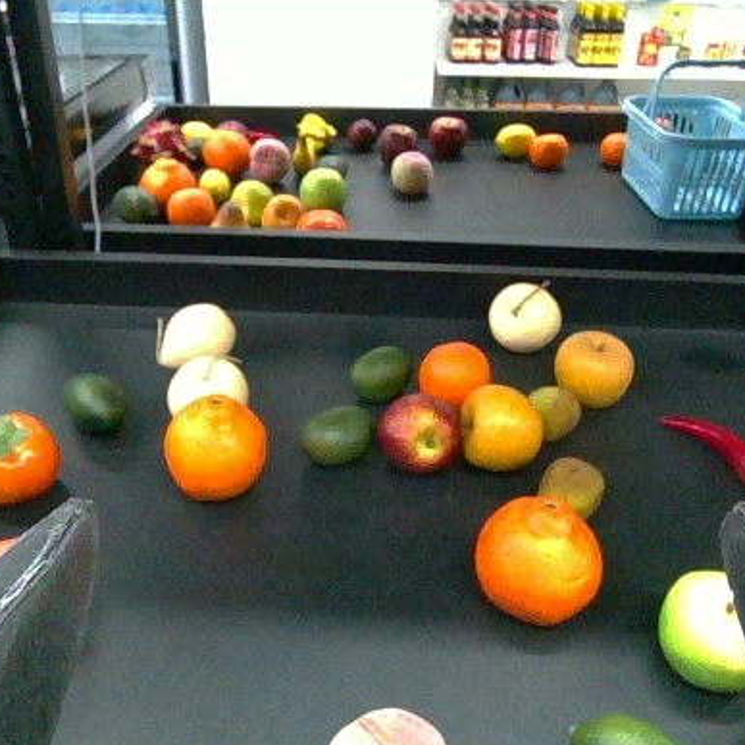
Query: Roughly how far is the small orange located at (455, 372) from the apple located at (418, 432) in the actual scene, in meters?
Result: 0.104 m
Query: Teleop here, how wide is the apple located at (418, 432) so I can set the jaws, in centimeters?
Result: 8.1 cm
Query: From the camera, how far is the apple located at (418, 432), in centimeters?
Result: 74.3 cm
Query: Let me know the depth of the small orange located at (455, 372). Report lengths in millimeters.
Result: 817 mm
